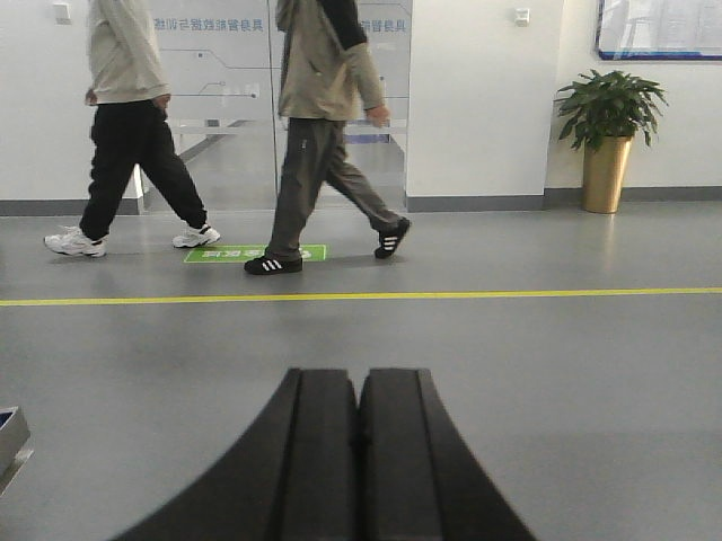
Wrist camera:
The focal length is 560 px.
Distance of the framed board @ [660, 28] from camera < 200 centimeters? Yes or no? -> no
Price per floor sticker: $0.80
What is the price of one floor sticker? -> $0.80
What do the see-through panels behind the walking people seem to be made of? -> Glass
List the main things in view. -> Two people, potted plant, glass panels, white walls, framed board, green floor sign, yellow line, dark gripper jaws
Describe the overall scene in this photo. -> Two people walk across a smooth grey floor in a bright indoor space with white walls and glass panels. A yellow line runs across the floor, and a leafy plant in a gold-coloured pot stands on the right. Dark gripper jaws stick up from the bottom of the view.
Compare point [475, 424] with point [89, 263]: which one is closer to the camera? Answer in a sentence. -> That would be point [475, 424].
